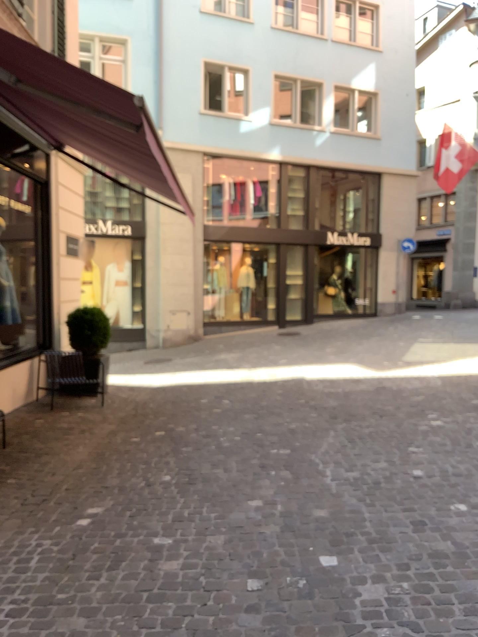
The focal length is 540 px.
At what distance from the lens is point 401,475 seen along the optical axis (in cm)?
397

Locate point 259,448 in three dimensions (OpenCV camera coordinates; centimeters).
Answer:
(17, 117, 477)

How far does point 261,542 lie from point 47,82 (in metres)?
3.23

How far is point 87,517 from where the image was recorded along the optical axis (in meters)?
3.49

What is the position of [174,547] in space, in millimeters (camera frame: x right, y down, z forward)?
(-367, 1290, 2998)

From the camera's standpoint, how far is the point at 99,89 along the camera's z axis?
11.7ft

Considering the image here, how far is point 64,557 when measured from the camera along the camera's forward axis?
294 cm

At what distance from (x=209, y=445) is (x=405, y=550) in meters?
2.41

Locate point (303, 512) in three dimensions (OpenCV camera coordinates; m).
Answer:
(0.40, 1.23, 3.38)

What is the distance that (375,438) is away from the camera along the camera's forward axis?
192 inches

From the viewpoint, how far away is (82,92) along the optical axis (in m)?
3.56

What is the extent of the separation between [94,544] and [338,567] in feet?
4.55

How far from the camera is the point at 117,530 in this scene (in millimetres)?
3270

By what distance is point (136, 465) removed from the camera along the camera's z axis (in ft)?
14.8

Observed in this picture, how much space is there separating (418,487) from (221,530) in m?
1.44

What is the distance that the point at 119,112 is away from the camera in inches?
141
